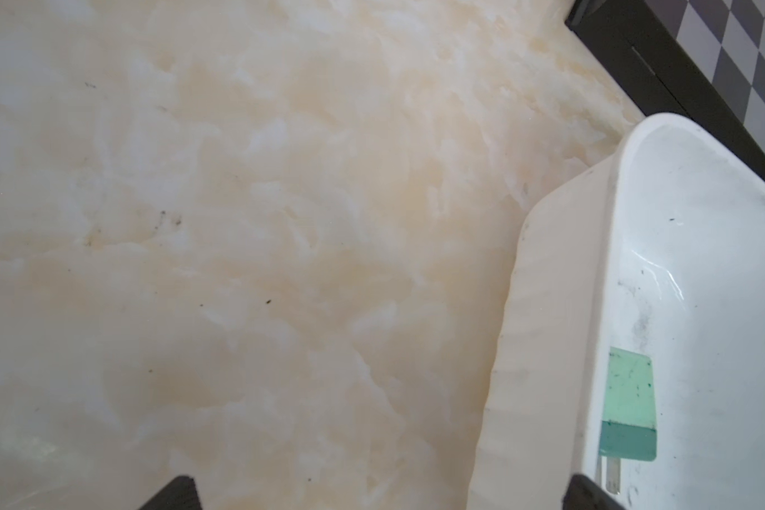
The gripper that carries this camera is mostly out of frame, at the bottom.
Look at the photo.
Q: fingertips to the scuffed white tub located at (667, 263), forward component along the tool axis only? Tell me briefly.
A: 142 mm or so.
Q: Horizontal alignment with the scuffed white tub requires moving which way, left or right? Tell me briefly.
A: Going by the photo, right.
